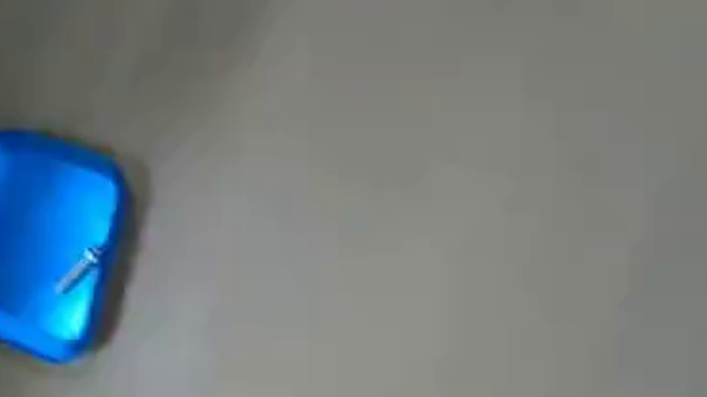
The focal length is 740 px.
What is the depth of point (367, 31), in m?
0.333
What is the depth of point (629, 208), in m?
0.298
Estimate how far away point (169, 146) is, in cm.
36.5
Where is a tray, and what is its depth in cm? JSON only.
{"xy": [42, 247], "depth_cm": 37.8}
